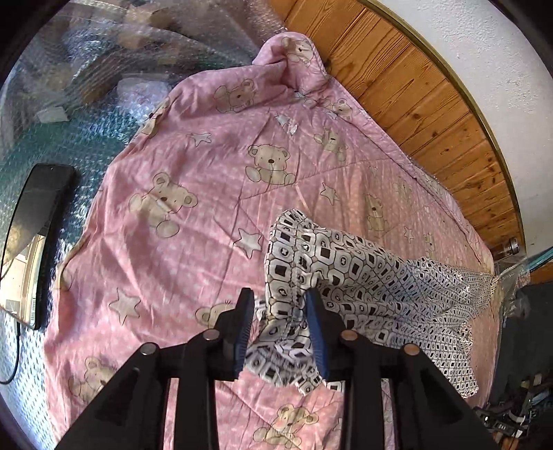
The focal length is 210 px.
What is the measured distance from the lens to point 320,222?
233 millimetres

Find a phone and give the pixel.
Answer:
(31, 242)

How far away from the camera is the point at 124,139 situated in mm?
171

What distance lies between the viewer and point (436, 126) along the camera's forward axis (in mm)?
294

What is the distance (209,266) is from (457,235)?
1.965ft

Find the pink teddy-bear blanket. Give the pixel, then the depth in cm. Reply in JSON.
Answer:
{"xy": [194, 208], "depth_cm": 17.8}

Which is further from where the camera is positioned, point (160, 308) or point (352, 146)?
point (352, 146)

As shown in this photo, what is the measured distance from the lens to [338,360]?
65 millimetres

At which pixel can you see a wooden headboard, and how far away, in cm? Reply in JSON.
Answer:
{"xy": [415, 87], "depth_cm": 24.1}

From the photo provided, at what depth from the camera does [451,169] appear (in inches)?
14.61

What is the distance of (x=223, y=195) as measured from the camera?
19.5 centimetres

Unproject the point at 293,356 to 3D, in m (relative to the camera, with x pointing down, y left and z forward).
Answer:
(0.075, -0.010, 0.120)

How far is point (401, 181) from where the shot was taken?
344 mm

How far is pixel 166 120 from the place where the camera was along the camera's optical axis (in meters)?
0.183

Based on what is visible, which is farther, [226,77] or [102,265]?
[226,77]

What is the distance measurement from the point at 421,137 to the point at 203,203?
0.434 m

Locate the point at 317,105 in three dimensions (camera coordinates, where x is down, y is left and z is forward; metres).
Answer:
(-0.229, -0.069, 0.311)

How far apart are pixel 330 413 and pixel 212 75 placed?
390 millimetres

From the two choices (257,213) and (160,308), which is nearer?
(160,308)

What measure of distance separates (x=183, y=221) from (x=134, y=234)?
0.045 m

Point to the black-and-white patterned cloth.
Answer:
(363, 277)
